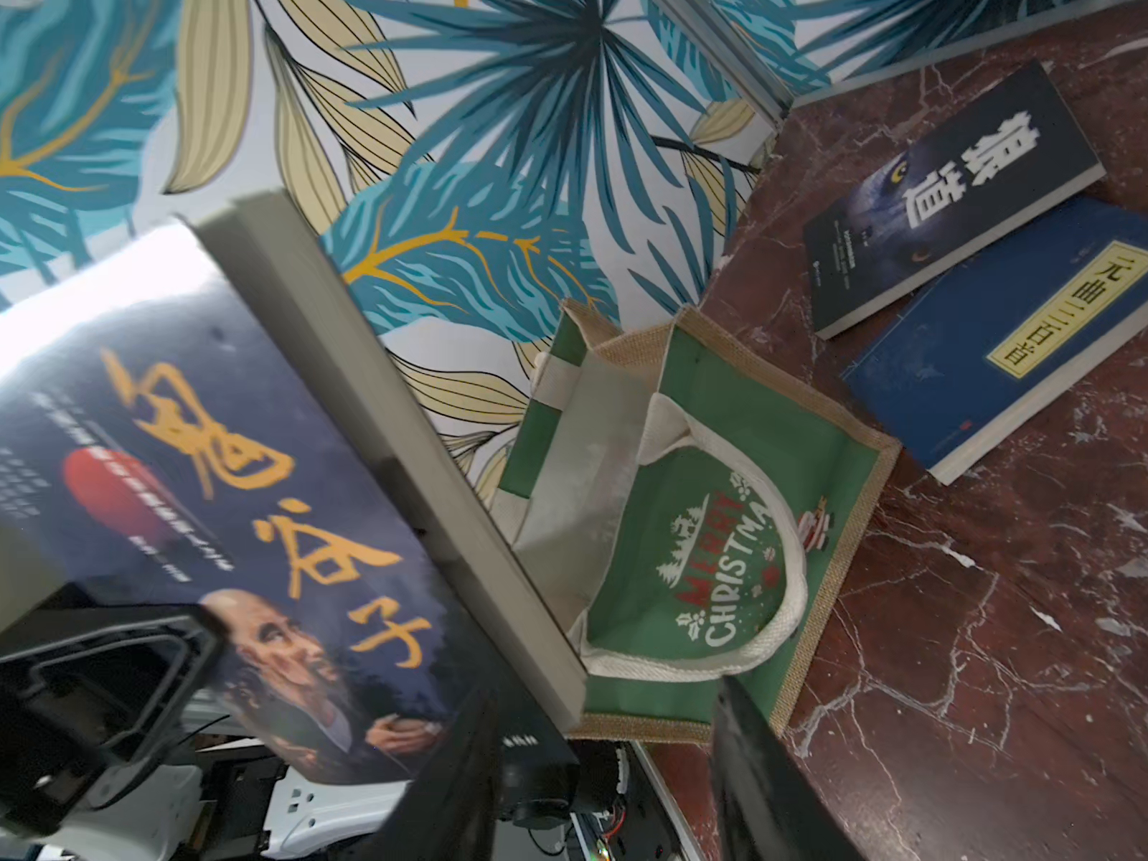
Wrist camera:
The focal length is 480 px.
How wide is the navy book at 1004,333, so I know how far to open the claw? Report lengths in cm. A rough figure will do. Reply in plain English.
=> The real-world width of the navy book at 1004,333 is close to 12 cm.
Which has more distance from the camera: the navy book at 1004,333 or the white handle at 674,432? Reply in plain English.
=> In terms of distance to the camera, between the white handle at 674,432 and the navy book at 1004,333 the larger belongs to the navy book.
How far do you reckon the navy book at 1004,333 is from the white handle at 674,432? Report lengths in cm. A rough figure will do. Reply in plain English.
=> Straight-line distance, the navy book at 1004,333 to the white handle at 674,432: 26 cm.
